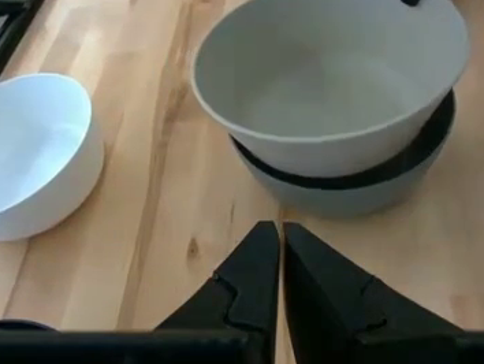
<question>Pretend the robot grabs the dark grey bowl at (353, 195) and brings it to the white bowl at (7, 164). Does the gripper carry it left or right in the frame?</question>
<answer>Left</answer>
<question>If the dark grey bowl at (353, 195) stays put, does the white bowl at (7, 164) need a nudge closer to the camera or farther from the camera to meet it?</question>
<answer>Closer</answer>
